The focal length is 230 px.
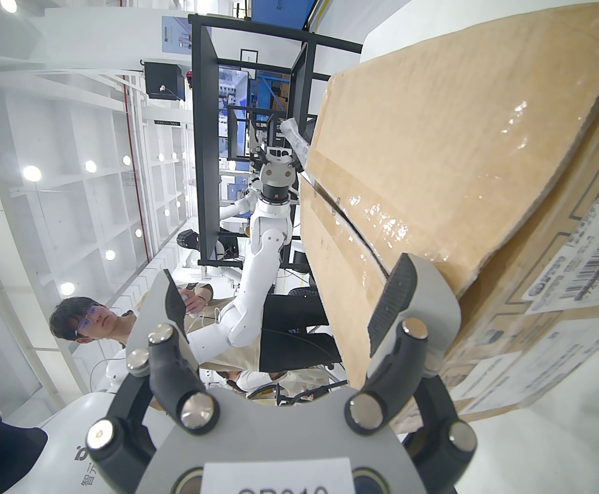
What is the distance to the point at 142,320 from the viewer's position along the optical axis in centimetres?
8.4

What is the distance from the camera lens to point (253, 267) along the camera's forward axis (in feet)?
1.785

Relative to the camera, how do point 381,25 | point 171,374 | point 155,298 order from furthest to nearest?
point 381,25 > point 155,298 > point 171,374

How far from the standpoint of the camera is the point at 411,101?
0.425 feet

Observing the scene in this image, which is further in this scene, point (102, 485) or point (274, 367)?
point (274, 367)

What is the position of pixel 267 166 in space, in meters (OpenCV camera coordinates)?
(-0.049, -0.162, 0.445)

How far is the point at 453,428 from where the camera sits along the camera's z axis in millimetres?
63

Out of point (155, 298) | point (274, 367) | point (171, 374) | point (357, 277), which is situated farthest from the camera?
point (274, 367)

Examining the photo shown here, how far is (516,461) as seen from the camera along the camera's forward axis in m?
0.188

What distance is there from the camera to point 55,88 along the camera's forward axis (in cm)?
295.0

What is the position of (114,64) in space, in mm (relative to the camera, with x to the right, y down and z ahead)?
(-2377, -2495, 2756)

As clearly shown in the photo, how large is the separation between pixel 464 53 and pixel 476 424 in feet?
1.137

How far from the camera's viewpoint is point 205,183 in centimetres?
75.9

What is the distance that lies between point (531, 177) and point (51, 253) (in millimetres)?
4853

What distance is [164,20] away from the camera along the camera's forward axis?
2.527m

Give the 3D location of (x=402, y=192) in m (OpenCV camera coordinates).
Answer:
(0.065, -0.033, 0.132)

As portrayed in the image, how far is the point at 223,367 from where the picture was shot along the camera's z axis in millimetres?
874

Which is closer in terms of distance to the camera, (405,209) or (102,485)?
(405,209)

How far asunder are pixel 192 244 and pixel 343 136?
1.627 metres

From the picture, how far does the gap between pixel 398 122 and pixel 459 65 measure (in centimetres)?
4.3

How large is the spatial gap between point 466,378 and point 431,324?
8.9 centimetres

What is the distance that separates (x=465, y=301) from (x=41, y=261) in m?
4.709
